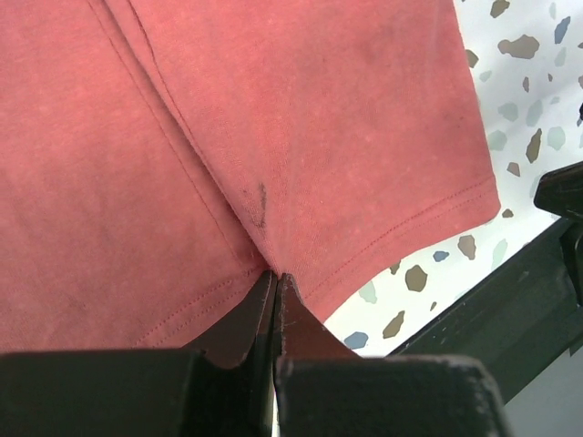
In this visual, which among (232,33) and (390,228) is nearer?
(232,33)

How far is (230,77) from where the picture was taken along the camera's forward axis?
0.428 feet

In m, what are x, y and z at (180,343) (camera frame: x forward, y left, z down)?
(0.153, 0.050, 0.053)

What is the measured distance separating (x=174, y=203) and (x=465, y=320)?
0.20 m

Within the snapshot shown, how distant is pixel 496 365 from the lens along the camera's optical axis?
252mm

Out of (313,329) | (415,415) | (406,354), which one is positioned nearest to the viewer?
(415,415)

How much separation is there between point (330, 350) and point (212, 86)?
3.97 inches

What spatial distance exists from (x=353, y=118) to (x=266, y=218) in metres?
0.06

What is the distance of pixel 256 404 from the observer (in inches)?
2.49

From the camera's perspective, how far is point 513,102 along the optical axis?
201mm

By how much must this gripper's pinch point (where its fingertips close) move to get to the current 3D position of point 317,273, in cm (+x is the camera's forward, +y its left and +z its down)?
(1.5, -1.7, 0.0)

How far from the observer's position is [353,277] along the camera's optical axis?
0.579 feet

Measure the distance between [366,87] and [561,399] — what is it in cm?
32.4

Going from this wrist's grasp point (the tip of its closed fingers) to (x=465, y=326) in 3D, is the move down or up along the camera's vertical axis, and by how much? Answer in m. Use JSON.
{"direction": "down", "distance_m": 0.045}

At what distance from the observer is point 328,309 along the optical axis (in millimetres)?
172

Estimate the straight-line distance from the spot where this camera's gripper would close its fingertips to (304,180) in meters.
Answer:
0.04

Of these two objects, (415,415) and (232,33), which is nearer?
(415,415)

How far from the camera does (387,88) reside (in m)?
0.16

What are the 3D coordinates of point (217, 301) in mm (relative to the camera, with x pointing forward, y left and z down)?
(154, 35, 35)

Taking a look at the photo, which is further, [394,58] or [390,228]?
[390,228]

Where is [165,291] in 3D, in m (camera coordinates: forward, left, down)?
(0.146, 0.054, 0.029)

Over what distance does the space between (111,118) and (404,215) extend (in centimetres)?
13.6

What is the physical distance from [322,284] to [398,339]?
81mm

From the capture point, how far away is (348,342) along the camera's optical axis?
0.20 meters

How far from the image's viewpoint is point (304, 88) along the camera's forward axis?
144mm

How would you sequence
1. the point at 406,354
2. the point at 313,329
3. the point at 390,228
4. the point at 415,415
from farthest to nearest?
1. the point at 406,354
2. the point at 390,228
3. the point at 313,329
4. the point at 415,415

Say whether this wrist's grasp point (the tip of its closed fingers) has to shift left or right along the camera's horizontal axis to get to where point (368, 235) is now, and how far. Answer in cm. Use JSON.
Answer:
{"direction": "right", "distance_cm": 4.3}
